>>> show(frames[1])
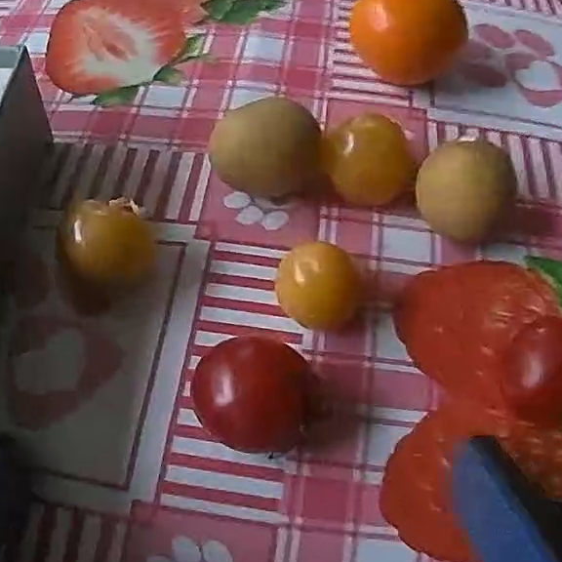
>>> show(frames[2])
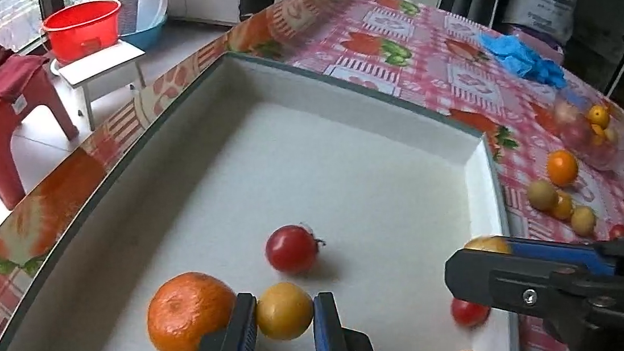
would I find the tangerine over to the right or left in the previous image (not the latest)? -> right
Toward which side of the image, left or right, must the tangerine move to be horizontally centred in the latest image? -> right
